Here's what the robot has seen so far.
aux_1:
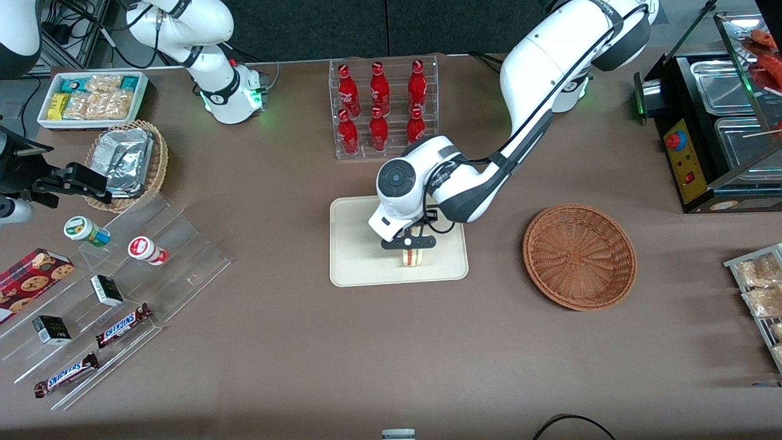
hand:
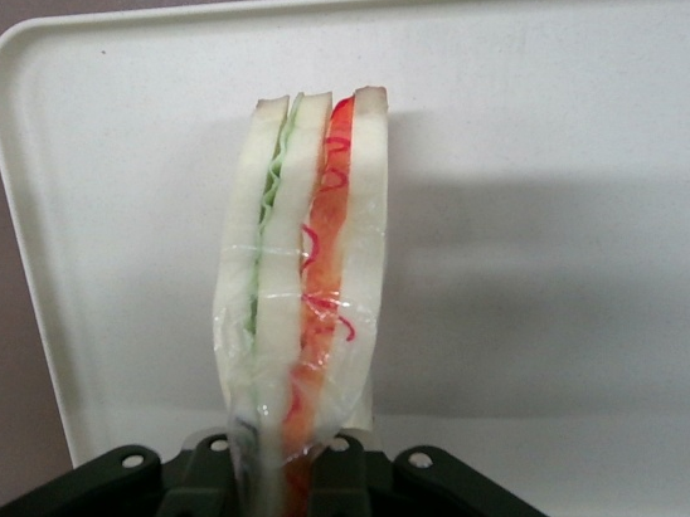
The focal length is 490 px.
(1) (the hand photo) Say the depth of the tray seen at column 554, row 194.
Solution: It's roughly 21.5cm from the lens.
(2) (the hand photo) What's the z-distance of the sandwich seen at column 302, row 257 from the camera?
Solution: The sandwich seen at column 302, row 257 sits about 13.1cm away.
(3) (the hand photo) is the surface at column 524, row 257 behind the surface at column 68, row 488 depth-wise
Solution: Yes.
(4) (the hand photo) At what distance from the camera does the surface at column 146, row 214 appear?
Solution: Roughly 23.1cm from the viewpoint.
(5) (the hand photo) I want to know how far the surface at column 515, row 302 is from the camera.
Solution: It's 23.1cm away.
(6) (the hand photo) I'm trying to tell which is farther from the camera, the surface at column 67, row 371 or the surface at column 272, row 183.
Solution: The surface at column 67, row 371 is more distant.
